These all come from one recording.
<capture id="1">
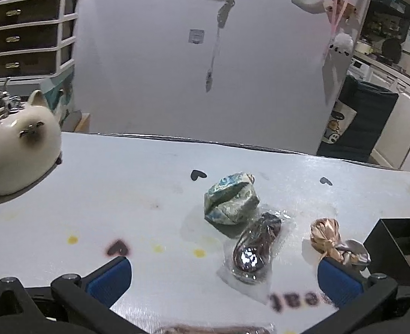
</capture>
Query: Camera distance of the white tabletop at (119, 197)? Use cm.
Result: 40.3cm.
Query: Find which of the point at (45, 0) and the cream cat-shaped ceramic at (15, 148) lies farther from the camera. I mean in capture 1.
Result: The point at (45, 0).
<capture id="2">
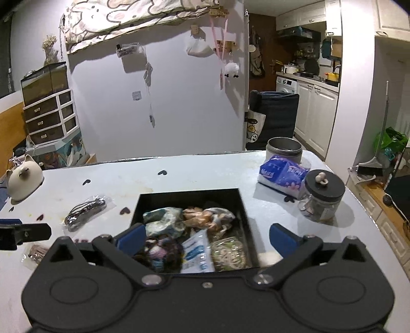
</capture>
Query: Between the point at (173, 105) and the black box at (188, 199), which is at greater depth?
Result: The point at (173, 105).
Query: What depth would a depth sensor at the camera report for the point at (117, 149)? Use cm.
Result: 123.4cm.
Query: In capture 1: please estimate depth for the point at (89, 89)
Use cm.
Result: 108.5cm.
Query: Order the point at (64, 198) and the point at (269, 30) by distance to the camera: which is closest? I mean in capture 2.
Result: The point at (64, 198).
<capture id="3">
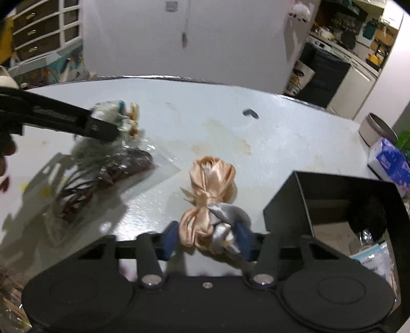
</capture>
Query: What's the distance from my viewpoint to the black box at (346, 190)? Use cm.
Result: 17.5cm.
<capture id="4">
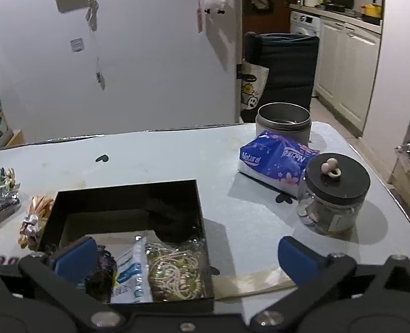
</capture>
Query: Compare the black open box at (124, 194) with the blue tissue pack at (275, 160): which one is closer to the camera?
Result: The black open box.
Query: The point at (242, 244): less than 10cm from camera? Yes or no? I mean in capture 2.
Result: No.
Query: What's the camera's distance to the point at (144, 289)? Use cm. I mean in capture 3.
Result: 5.0cm.
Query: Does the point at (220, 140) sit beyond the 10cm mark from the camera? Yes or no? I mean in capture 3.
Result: Yes.
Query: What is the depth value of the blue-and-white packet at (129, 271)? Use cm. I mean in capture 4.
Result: 29.0cm.
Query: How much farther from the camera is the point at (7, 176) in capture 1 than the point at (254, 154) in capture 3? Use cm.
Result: 9.1cm.
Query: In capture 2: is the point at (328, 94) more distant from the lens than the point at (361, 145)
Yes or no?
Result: Yes.
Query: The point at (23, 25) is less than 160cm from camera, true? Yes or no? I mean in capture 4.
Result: Yes.
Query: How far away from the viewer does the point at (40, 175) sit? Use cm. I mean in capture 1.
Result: 40.0cm.
